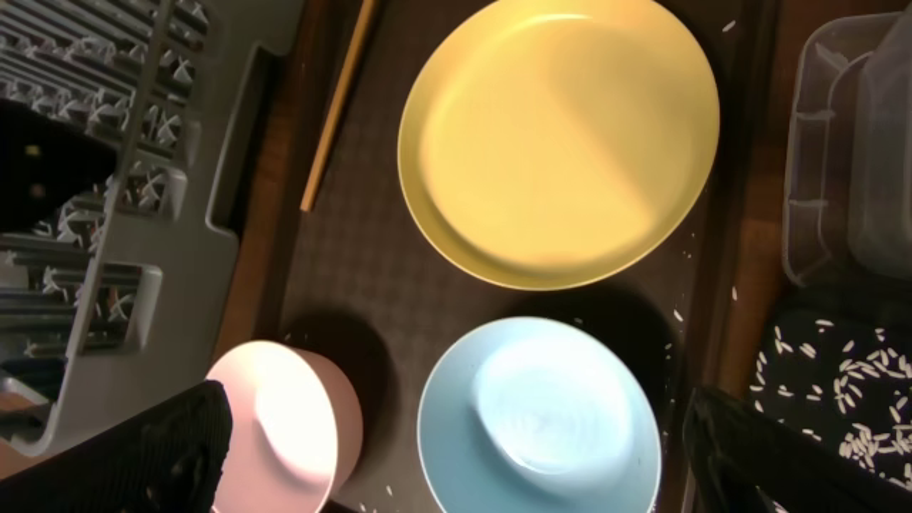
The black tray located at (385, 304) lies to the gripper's left.
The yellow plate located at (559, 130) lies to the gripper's right.
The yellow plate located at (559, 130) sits 28 centimetres from the camera.
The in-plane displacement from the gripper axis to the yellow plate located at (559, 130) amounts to 6 centimetres right and 2 centimetres up.
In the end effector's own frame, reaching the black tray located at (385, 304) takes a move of 5 centimetres left, 9 centimetres down and 20 centimetres forward.
